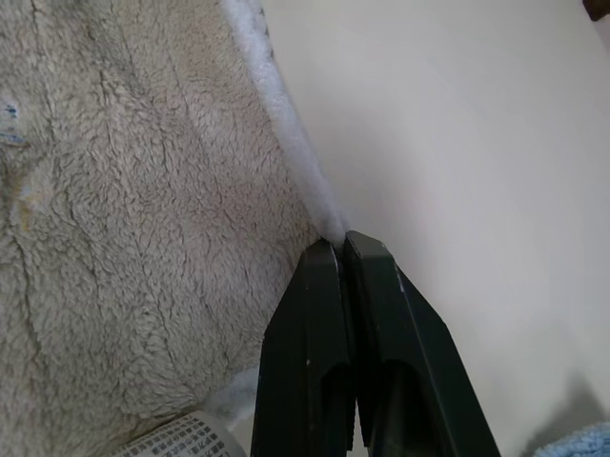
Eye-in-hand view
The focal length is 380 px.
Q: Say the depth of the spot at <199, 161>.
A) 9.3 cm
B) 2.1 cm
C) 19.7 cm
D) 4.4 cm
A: A
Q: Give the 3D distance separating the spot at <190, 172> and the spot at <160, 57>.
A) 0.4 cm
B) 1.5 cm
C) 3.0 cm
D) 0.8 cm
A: C
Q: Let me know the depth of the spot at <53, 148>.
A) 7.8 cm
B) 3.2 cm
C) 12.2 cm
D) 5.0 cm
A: A
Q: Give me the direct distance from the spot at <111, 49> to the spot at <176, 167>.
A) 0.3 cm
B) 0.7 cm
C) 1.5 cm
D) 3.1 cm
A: D
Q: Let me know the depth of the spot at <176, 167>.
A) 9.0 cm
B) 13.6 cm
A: A
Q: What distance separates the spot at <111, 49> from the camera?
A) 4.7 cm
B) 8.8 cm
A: B
